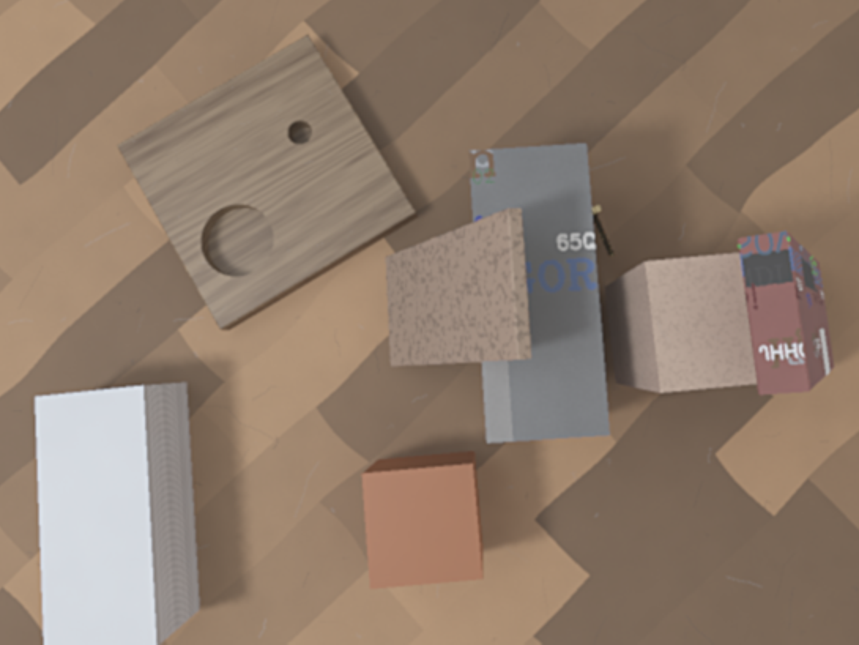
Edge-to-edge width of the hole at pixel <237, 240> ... 1.2 inches
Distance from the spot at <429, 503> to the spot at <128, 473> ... 4.3 inches
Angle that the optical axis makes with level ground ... 85°
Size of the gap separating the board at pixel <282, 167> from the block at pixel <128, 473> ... 1.1 inches
